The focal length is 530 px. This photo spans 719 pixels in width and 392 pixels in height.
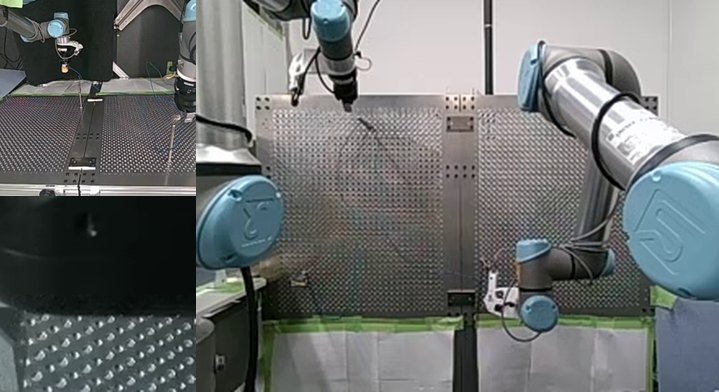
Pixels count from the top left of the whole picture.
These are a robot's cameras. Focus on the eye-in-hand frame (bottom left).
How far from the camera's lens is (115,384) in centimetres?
42.5

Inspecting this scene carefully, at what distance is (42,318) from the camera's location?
17.17 inches

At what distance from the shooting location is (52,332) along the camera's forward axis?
0.431m

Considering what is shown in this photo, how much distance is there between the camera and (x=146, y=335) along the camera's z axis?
0.474 m

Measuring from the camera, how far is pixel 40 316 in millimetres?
436

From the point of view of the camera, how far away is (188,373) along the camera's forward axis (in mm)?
466

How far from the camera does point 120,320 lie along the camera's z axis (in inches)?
18.58

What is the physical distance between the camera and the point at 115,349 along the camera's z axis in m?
0.449
